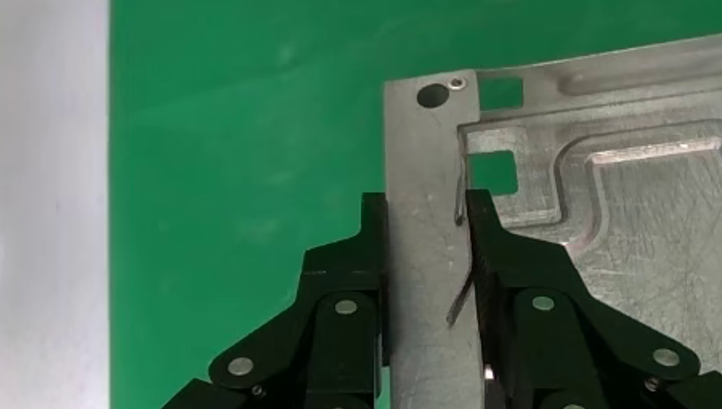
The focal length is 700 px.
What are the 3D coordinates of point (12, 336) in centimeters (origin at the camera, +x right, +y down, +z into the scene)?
(-22.5, 8.5, 45.6)

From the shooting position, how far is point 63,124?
1.553 feet

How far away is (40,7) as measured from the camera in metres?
0.51

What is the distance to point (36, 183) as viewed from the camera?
0.47 meters

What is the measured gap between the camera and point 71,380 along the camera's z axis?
0.43m

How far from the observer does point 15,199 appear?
47.4cm

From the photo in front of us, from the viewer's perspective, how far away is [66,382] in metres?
0.43

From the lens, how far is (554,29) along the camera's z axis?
0.858 feet

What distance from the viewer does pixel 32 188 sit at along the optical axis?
47.0cm

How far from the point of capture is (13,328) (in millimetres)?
456
